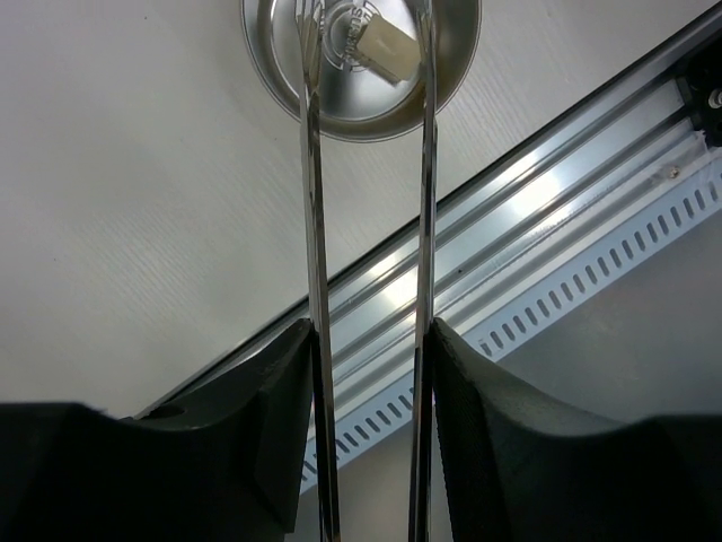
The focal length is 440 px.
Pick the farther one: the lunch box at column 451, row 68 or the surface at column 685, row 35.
the surface at column 685, row 35
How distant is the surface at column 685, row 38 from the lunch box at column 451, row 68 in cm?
approximately 17.7 centimeters
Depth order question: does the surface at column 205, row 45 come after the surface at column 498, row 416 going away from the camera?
yep
